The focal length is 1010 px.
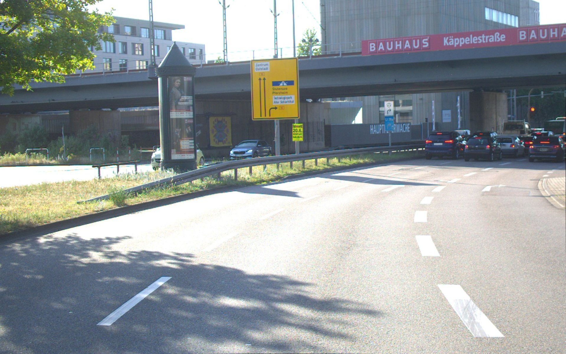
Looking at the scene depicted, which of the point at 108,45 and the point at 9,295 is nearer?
the point at 9,295

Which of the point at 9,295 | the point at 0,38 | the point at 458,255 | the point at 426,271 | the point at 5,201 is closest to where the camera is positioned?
the point at 9,295

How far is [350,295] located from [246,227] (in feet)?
27.8

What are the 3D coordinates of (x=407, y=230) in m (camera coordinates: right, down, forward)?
(2.37, 1.06, 18.93)

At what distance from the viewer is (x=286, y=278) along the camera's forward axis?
12.2 meters

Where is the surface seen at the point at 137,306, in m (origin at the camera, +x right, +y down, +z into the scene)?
(-1.41, 1.29, 9.92)

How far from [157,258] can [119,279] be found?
2.20 m

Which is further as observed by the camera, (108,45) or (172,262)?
(108,45)

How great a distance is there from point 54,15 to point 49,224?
6.39 m

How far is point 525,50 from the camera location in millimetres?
60851

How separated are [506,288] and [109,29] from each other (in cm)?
1308

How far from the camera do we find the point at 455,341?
8391mm

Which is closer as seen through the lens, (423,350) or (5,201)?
(423,350)

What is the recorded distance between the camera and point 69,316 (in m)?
9.29

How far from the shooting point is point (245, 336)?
8513 mm

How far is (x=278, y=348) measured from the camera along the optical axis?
8.05 metres

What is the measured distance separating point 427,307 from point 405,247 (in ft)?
18.9

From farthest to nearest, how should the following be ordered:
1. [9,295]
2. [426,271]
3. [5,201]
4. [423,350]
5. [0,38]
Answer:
1. [5,201]
2. [0,38]
3. [426,271]
4. [9,295]
5. [423,350]

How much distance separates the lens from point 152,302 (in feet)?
33.6

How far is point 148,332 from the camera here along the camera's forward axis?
8601mm

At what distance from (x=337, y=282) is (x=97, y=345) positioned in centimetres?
441

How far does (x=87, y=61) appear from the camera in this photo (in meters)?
21.2

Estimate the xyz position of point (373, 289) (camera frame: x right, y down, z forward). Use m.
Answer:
(1.04, 1.30, 11.43)
